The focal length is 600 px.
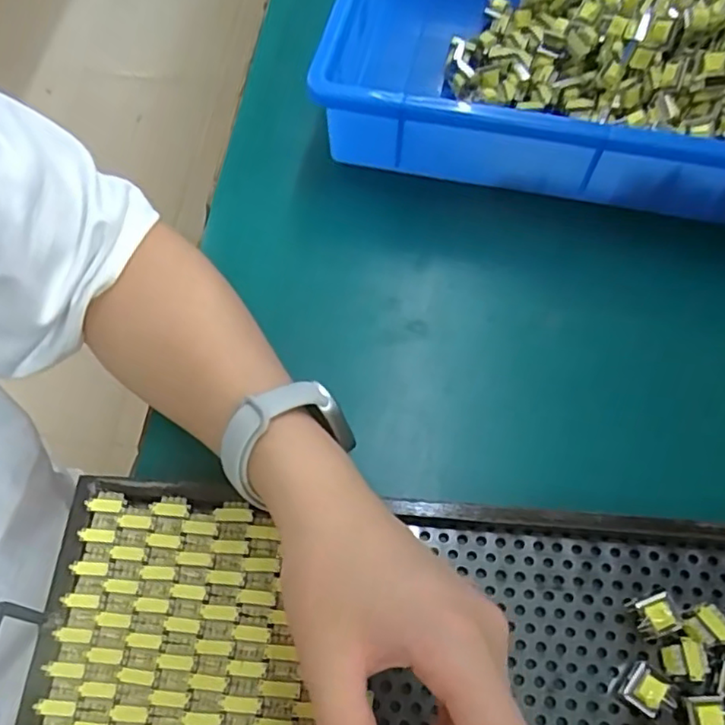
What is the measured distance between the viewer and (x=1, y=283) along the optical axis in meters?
0.272

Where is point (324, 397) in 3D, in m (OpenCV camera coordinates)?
(-0.017, 0.018, 0.273)

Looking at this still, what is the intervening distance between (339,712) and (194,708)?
11.5 centimetres

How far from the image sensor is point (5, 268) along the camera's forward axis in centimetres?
27.0

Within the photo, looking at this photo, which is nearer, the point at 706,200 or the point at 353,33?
the point at 706,200

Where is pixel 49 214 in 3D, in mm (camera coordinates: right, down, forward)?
(-146, -65, 292)

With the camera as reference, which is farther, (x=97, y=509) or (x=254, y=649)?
(x=97, y=509)

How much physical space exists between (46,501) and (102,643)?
171 mm

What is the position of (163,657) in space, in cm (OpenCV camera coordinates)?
(-9.6, 14.3, 26.6)

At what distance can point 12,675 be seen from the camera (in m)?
0.352

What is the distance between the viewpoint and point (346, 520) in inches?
8.89

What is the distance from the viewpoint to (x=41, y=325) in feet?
0.978

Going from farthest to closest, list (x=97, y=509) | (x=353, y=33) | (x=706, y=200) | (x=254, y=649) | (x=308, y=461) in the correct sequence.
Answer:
(x=353, y=33) → (x=706, y=200) → (x=97, y=509) → (x=254, y=649) → (x=308, y=461)

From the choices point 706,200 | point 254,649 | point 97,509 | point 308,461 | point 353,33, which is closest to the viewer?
point 308,461

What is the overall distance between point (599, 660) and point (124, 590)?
0.240m

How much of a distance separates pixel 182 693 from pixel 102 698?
37 mm

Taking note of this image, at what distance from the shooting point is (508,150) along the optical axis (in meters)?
0.406

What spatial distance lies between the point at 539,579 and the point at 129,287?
0.261m

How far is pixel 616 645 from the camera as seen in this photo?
28.8cm

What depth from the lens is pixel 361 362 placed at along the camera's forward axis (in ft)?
1.240

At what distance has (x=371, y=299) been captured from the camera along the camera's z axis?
1.313 feet

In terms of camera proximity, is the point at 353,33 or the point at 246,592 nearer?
the point at 246,592
